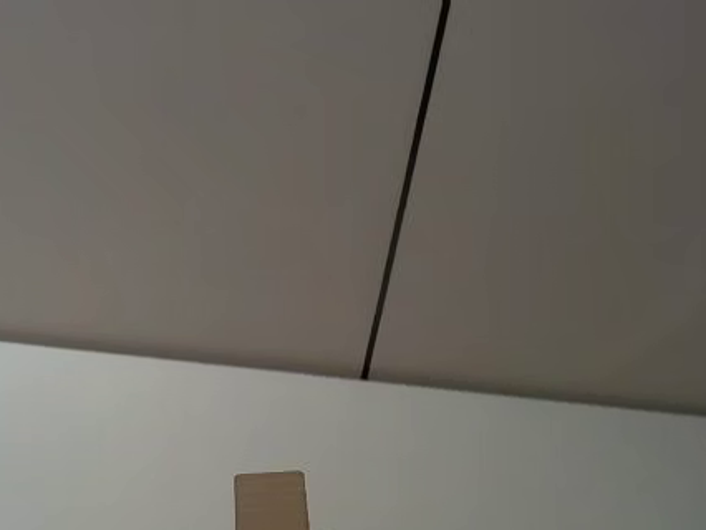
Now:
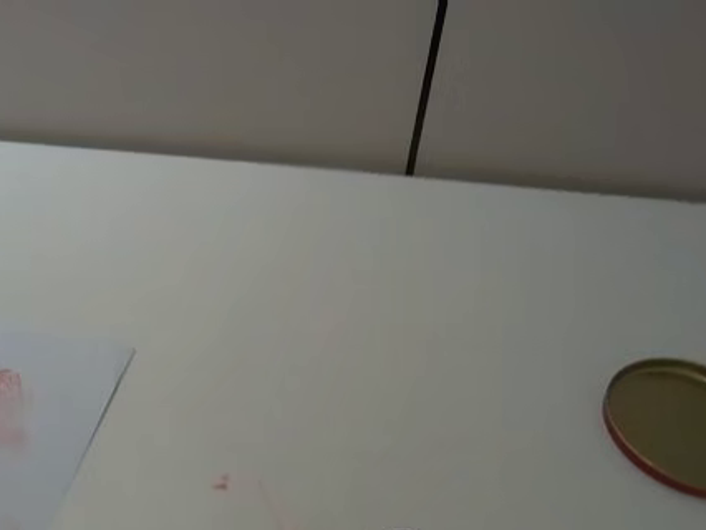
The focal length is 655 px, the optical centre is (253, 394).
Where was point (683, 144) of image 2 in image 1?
[585, 360]
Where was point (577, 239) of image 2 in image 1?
[509, 433]
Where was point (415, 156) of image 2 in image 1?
[370, 359]
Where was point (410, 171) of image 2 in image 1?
[365, 375]
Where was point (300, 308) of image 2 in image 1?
hidden
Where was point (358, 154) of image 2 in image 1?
[327, 354]
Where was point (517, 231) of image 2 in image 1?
[461, 425]
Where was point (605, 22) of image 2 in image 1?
[520, 272]
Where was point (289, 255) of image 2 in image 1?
[273, 444]
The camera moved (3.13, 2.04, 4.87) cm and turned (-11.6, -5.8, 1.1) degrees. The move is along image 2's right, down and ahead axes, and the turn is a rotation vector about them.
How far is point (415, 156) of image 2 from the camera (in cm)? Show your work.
In image 1: (370, 359)
Lens distortion: small
Corrected for the turn = (370, 359) rotated by (11.6, 5.8, -1.1) degrees = (443, 217)
Disparity in y = 217 - 156 = 61 px
Pixels from centre = 217 - 394 = -177 px
Depth = (focal length * move down - pixels from centre * move ahead) / disparity = (655 * 2.04 - (-177) * 4.87) / 61 = (1336.2 - (-861.99)) / 61 = 2198.19 / 61 = 36.0 cm
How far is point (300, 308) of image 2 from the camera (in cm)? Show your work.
In image 1: hidden, so can't triangulate
Estimated depth ≈ 30.2 cm
